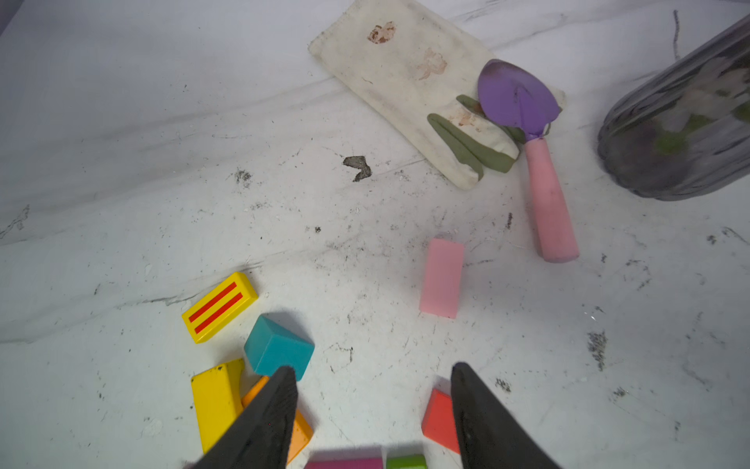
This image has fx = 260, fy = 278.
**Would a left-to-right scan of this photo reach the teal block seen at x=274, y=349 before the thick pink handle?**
yes

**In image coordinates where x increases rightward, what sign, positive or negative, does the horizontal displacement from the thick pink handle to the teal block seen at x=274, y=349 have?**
negative

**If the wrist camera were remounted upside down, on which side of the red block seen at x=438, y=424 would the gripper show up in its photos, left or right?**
right

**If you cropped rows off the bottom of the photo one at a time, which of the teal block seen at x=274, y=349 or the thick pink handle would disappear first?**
the teal block

